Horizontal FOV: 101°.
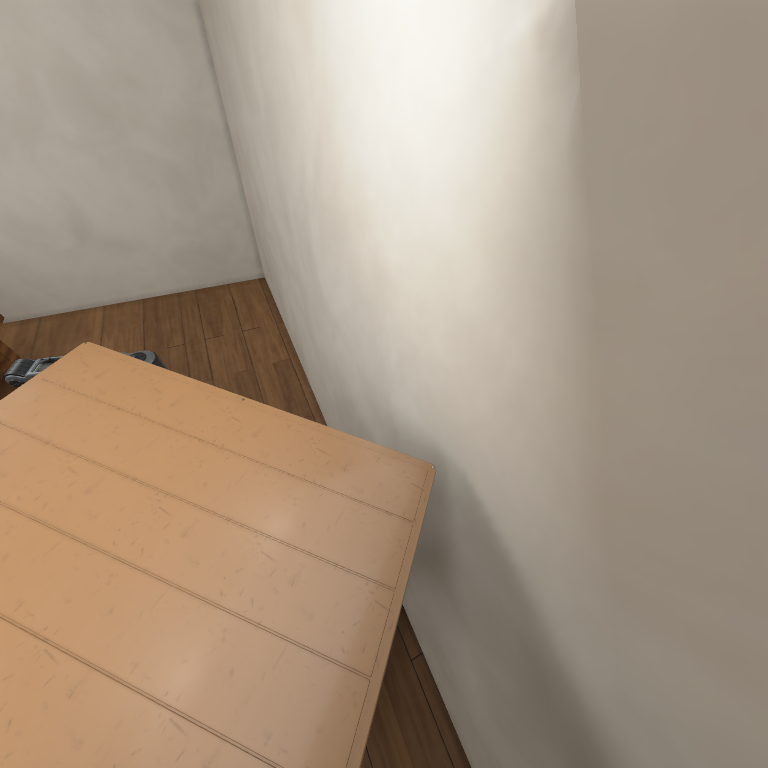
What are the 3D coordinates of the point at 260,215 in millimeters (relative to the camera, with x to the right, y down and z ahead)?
(-798, -1088, 2030)

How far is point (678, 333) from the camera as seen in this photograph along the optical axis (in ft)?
0.723

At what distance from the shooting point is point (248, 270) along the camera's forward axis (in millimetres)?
2954

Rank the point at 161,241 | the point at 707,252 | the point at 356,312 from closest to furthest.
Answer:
the point at 707,252 < the point at 356,312 < the point at 161,241

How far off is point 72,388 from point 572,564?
85.3 centimetres

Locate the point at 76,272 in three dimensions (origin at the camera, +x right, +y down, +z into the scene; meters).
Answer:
(-2.340, -0.848, 2.391)

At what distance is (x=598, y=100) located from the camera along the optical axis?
0.223 metres

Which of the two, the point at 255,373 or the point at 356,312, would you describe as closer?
the point at 356,312

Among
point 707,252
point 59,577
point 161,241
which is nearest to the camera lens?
point 707,252

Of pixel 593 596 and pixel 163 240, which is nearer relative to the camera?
pixel 593 596

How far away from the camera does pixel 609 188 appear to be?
0.232 m

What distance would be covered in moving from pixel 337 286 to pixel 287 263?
2.782ft

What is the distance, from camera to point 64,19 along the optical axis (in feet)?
5.259

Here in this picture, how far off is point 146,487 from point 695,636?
66.8cm

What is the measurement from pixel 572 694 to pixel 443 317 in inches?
23.21

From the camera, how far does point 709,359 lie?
209mm

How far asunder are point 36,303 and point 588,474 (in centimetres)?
364.4

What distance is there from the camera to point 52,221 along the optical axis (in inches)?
83.80

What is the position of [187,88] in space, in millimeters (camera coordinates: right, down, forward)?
(-1223, -1839, 1956)

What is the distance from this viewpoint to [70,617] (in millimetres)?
378

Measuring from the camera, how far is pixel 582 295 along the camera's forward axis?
0.900ft

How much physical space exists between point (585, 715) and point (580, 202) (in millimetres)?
663

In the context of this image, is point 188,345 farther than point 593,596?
Yes
